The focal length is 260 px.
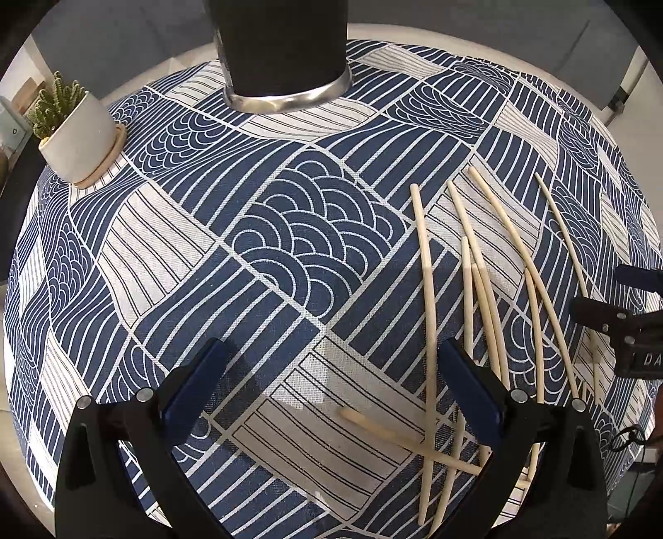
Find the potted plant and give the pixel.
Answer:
(79, 133)

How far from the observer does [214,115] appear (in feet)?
0.548

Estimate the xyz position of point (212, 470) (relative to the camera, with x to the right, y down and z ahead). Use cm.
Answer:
(-6.0, 10.2, 9.0)

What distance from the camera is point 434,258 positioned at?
12.6 centimetres

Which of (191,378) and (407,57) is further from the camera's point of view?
(407,57)

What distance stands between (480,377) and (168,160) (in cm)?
22.8

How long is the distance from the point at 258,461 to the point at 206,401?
0.147 feet

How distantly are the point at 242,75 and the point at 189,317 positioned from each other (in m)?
0.170

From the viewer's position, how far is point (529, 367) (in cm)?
10.6

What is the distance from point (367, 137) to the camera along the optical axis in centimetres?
15.3

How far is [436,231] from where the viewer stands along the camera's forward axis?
0.132 meters

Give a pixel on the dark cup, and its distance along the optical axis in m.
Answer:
(286, 102), 0.160 m

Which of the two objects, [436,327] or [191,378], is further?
[436,327]

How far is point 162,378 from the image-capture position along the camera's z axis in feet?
0.342

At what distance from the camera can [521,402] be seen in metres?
0.057

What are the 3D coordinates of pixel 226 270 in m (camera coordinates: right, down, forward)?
(-0.054, 0.000, 0.123)

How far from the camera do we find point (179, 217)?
13.4 centimetres

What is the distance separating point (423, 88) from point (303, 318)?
0.220 m

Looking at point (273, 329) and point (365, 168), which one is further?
point (365, 168)

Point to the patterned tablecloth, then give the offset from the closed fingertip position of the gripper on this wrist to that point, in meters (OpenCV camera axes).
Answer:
[315,257], offset (-0.007, -0.041, -0.005)
